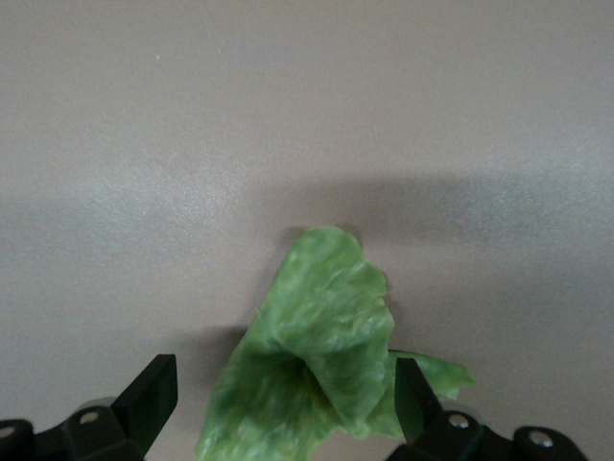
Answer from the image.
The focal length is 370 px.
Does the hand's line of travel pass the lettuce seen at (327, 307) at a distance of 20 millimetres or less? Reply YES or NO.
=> NO
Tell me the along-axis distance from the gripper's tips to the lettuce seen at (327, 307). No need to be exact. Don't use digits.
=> five millimetres
